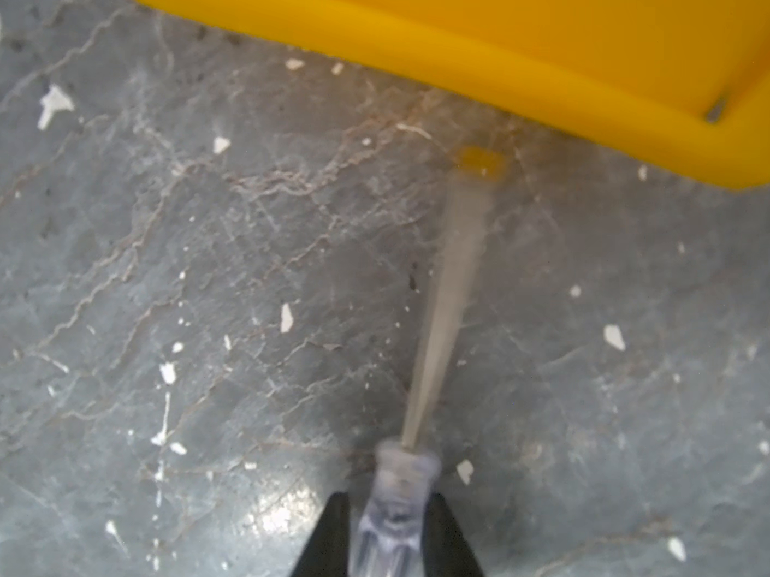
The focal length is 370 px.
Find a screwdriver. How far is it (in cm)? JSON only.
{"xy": [424, 386], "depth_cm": 9.6}
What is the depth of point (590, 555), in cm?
9.8
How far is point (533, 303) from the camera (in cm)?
9.3
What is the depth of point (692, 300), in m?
0.090
